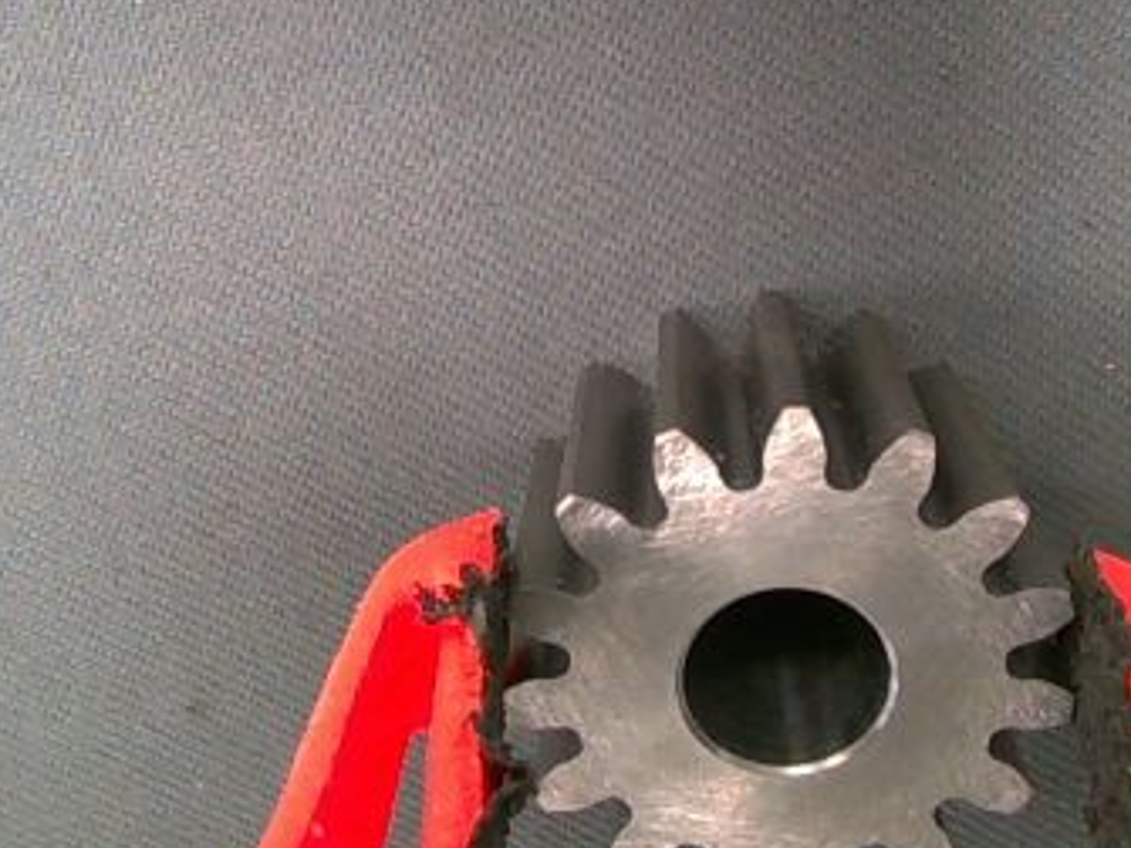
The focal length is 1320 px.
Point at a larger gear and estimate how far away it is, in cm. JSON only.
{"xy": [778, 619], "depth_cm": 10.1}
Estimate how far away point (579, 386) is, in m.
0.113
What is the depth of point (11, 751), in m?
0.127
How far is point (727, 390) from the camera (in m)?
0.104
